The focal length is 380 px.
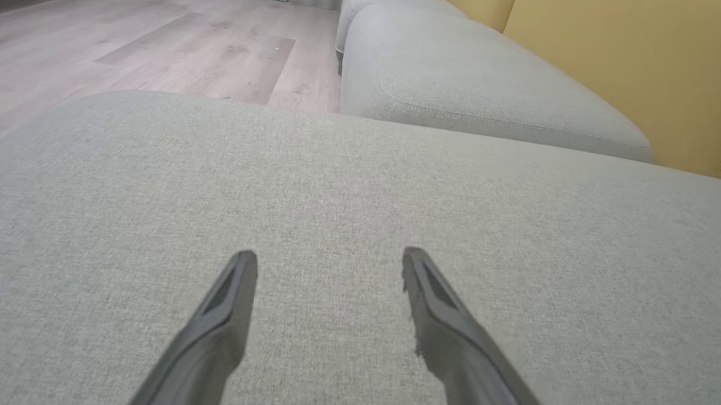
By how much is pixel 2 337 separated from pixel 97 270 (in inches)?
2.07

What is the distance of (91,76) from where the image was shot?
1.35 m

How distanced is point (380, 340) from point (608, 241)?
8.46 inches

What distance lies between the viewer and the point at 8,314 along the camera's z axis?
16.5 centimetres

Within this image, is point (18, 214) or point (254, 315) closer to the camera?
point (254, 315)

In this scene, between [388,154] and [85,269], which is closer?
[85,269]

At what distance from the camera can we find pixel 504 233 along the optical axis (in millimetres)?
287

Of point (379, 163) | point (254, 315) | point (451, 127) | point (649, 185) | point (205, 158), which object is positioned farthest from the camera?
point (451, 127)

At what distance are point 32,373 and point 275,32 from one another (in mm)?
2555

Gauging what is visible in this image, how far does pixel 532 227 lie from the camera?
0.30m

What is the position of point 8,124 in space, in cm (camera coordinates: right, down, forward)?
(-100.3, -23.0, 97.8)

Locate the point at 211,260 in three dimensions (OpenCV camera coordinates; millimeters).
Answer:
(-88, 34, 214)

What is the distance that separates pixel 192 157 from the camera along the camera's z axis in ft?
1.00

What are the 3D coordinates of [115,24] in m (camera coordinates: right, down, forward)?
(-1.342, -0.988, 1.987)

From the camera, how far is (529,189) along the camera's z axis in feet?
1.16

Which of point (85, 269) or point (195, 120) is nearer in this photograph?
point (85, 269)

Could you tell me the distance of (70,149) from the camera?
29.1 centimetres

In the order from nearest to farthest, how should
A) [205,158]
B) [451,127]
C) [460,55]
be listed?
[205,158] → [451,127] → [460,55]

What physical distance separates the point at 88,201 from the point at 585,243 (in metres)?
0.36

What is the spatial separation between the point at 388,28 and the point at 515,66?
0.36 metres

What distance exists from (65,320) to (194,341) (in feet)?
0.50

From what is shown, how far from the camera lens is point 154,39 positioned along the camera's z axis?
1.85 meters

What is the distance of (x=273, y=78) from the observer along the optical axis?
167.0 centimetres
